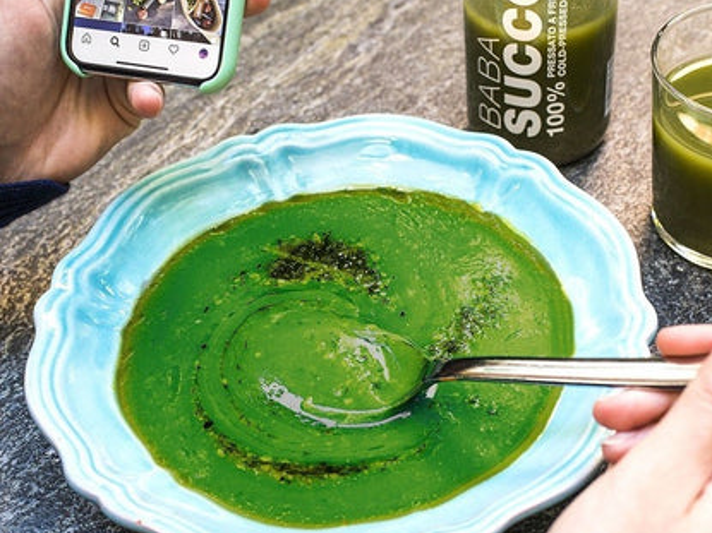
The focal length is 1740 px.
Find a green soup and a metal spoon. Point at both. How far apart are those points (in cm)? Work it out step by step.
Green soup: at (340, 353), depth ≈ 72.5 cm
Metal spoon: at (518, 376), depth ≈ 67.5 cm
Offset in the image plane ≈ 7.1 cm
Depth offset = 72.5 - 67.5 = 5.0 cm
Total distance = sqrt(offset in the image plane^2 + depth offset^2) = sqrt(7.1^2 + 5.0^2) = 8.7 cm
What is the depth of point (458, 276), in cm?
75.7
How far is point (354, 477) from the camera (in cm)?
67.7
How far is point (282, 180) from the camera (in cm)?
80.9
